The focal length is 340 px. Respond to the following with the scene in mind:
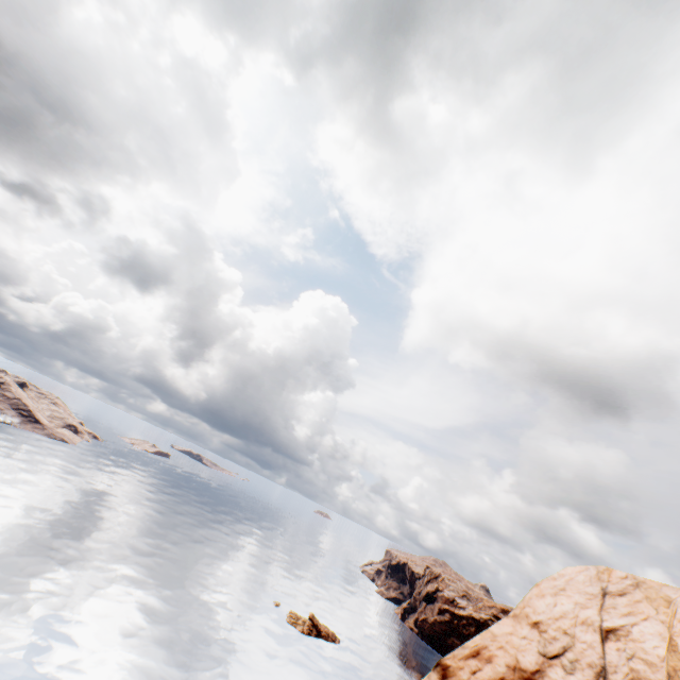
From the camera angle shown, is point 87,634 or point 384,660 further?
point 384,660

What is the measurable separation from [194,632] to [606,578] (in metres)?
49.8

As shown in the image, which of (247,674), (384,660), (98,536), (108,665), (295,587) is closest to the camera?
(108,665)

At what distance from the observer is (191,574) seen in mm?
60531

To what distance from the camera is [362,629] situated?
72875 millimetres

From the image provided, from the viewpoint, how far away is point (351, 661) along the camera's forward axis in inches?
2217

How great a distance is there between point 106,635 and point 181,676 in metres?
9.04

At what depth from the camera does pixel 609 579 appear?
121 ft

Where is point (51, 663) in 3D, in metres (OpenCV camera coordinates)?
(-25.32, 28.40, 29.84)

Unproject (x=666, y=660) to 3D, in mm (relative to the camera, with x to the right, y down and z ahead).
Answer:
(24924, 24438, 25938)

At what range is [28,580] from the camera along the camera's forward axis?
3900 cm

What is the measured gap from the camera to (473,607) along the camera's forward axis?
7906 centimetres

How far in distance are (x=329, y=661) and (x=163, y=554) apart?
1363 inches

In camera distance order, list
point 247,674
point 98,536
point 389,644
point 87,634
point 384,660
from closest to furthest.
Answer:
point 87,634
point 247,674
point 98,536
point 384,660
point 389,644

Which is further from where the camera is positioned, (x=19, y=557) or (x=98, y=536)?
(x=98, y=536)

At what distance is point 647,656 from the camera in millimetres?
27922

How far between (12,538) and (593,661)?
68794 millimetres

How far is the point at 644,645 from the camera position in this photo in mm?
28844

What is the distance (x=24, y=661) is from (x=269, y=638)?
32.9 m

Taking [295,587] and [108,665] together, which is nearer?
[108,665]

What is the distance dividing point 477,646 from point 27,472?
88541 mm

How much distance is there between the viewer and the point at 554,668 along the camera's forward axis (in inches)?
1284

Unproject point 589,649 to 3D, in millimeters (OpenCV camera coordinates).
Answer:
(23301, 28965, 31797)
